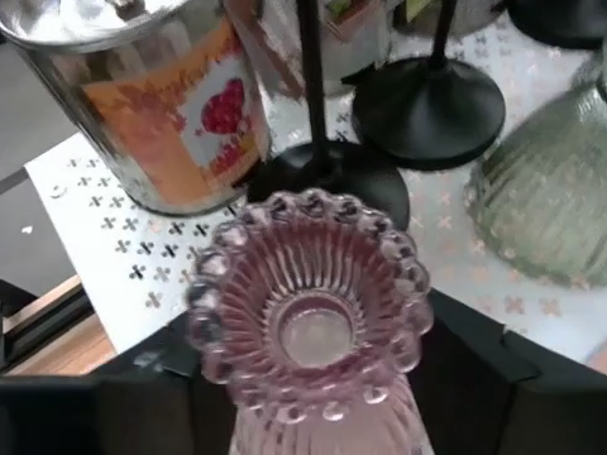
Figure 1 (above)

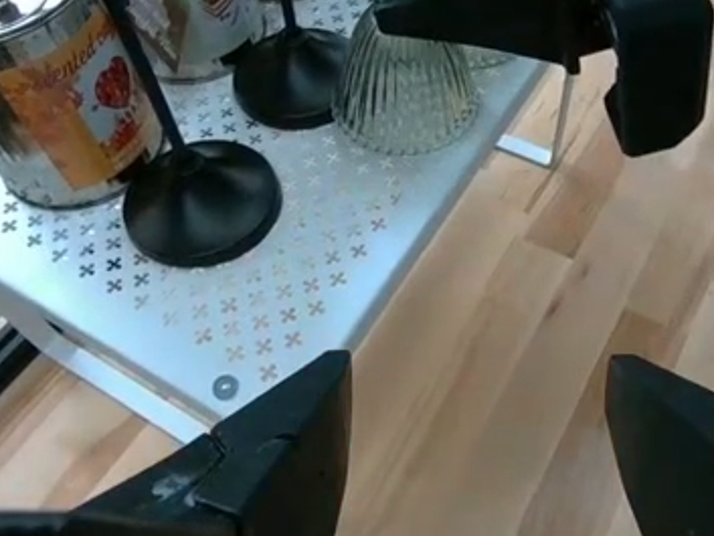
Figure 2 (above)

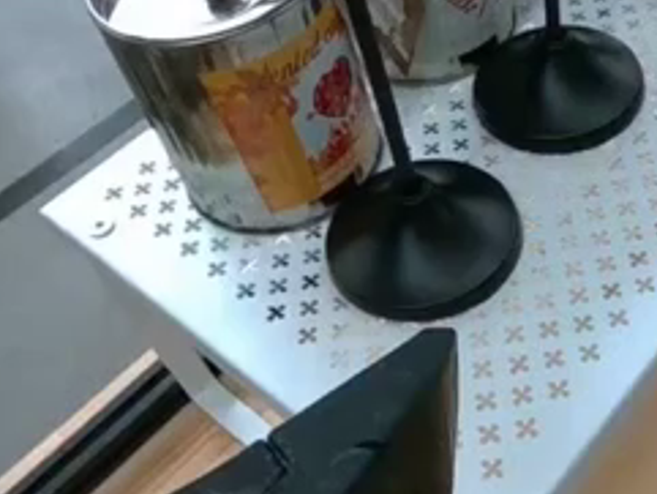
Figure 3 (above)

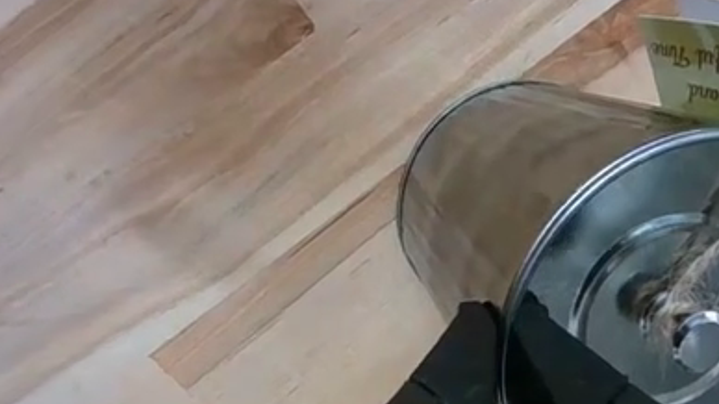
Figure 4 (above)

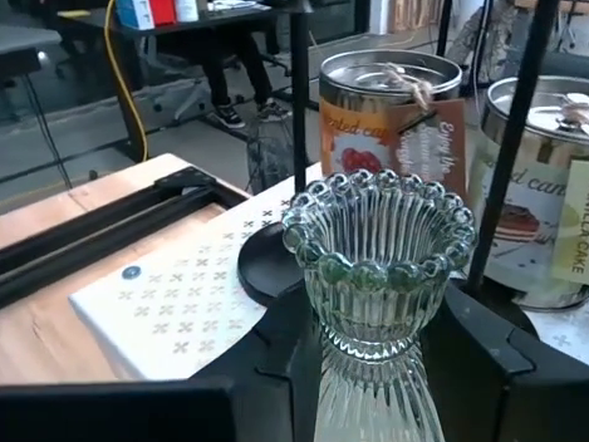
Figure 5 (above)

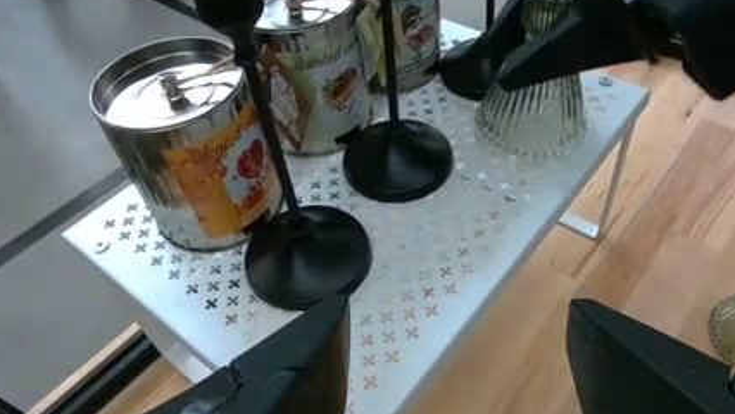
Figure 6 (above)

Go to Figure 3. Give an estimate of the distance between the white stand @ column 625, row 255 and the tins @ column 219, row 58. Estimated: 146mm.
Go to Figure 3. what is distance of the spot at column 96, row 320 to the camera Close to 1746mm.
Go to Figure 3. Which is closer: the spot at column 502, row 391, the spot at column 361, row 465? The spot at column 361, row 465 is nearer.
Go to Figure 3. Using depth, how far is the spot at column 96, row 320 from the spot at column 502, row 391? About 1544mm, straight-line.
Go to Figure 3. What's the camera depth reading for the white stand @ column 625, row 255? 291mm, roughly.
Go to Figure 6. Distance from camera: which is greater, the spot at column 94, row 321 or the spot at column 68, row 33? It's the spot at column 68, row 33.
